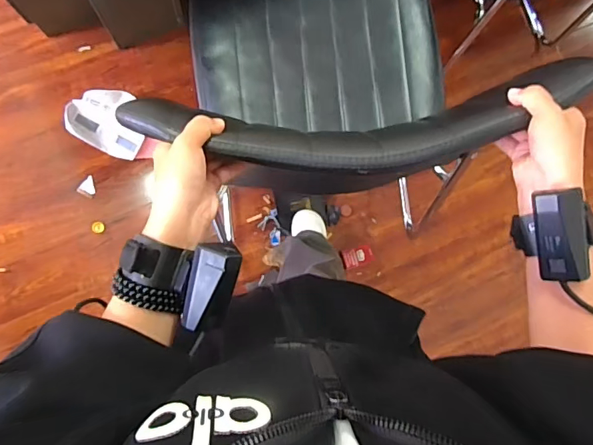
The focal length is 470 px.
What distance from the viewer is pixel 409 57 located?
82.5 centimetres

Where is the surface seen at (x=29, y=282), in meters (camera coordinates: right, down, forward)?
(-0.705, 0.159, 1.250)

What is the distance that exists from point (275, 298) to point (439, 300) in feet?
3.177

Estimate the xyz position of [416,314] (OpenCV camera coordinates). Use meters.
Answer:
(0.151, 0.115, 0.592)

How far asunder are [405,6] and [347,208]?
2.119 feet

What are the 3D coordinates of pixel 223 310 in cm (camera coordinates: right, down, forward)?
(-5.8, 6.9, 37.3)

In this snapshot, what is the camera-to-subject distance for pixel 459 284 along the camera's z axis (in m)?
1.383

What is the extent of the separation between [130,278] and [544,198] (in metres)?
0.315

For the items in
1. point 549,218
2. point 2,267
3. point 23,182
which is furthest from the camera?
point 23,182

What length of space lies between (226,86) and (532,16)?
1156mm

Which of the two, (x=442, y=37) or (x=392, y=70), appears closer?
(x=392, y=70)

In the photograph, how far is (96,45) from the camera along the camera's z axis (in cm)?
132.4

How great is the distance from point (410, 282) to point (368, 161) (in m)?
1.062

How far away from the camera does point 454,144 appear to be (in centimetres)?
41.3

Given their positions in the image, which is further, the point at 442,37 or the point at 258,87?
the point at 442,37

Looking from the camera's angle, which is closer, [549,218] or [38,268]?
[549,218]

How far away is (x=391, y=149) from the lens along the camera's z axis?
1.369 feet

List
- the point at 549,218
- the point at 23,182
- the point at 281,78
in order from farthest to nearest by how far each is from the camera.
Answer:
the point at 23,182
the point at 281,78
the point at 549,218

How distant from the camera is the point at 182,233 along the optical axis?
375 millimetres

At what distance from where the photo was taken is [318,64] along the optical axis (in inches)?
32.32

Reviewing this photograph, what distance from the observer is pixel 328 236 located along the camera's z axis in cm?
134.3

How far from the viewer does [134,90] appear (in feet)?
4.351

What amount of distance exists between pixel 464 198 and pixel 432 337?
424 mm
